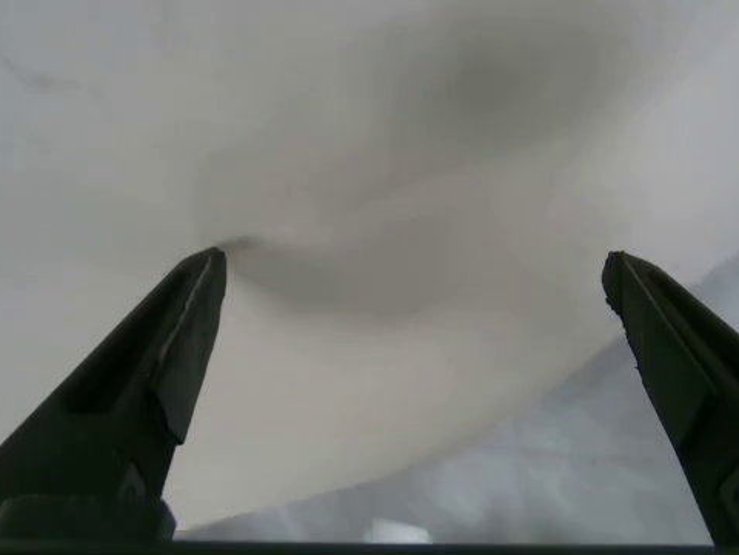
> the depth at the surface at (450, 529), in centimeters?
~69.1 cm.
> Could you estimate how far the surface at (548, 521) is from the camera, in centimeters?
~61.5 cm.
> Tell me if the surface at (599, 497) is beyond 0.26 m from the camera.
Yes.
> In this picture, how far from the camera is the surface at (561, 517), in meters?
~0.607 m.
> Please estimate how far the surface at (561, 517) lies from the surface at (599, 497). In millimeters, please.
~55 mm.
